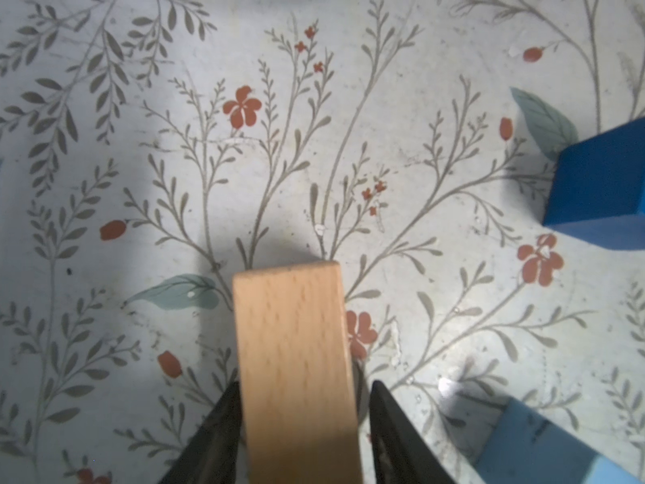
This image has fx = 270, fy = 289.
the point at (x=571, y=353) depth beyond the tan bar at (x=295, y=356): 4.0 cm
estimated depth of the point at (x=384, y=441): 7.9 cm
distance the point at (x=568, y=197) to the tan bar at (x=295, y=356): 11.0 cm
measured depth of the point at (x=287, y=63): 10.5 cm
